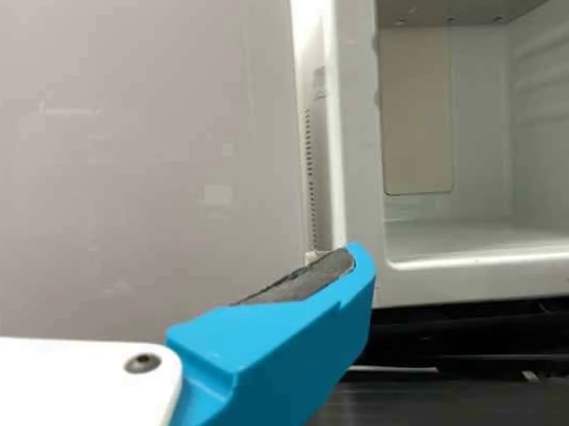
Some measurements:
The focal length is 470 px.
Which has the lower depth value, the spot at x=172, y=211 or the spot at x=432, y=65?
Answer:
The spot at x=172, y=211.
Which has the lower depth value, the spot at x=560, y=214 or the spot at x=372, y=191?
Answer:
The spot at x=372, y=191.
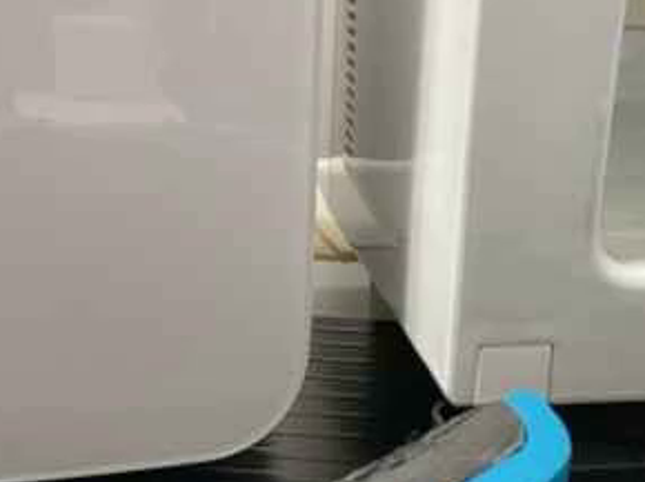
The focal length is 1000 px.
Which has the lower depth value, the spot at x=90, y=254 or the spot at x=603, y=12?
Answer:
The spot at x=603, y=12.
